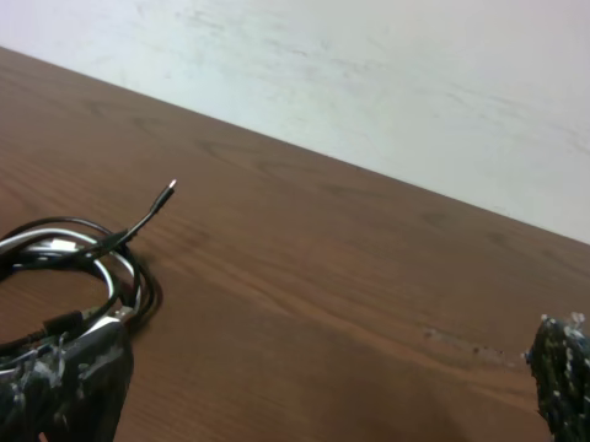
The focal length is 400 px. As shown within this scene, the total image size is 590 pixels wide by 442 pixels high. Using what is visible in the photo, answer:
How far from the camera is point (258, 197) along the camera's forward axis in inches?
18.97

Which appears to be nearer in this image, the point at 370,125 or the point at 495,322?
the point at 495,322

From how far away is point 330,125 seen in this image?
23.89 inches

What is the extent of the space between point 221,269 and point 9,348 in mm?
159

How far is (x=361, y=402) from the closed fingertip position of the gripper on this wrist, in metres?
0.21

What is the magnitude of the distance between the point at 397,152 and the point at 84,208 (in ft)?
1.36

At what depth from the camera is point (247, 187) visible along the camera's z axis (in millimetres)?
498

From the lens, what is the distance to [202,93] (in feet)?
2.16

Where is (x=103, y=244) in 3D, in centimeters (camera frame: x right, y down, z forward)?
(-14.9, 1.9, 32.4)

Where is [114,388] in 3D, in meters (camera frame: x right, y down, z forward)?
(-0.039, 0.036, 0.089)

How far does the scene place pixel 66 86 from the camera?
65.9 centimetres

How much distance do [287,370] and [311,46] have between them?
453 millimetres

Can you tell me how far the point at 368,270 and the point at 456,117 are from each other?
282mm

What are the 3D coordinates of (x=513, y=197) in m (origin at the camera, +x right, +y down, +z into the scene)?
(0.318, -0.035, 0.557)

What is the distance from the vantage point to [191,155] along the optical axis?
21.24 inches

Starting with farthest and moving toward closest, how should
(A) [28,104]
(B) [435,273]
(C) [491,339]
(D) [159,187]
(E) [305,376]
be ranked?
(A) [28,104], (D) [159,187], (B) [435,273], (C) [491,339], (E) [305,376]

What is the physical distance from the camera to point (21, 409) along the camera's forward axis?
0.213ft

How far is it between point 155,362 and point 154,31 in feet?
1.81

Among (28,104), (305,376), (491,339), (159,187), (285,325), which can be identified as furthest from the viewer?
(28,104)

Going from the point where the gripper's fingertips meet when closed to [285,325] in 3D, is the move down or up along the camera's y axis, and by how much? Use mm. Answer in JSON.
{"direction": "down", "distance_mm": 50}

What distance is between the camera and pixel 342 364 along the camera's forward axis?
0.980 feet

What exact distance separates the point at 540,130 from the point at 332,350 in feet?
1.38

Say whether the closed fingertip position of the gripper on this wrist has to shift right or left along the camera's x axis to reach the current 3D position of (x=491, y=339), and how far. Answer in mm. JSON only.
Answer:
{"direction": "right", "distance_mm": 170}

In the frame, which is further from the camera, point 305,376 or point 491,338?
point 491,338

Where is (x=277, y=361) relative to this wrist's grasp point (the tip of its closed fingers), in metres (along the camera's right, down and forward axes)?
(-0.019, 0.068, 0.197)

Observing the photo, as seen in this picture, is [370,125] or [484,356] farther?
[370,125]

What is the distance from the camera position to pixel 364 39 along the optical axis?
0.54 metres
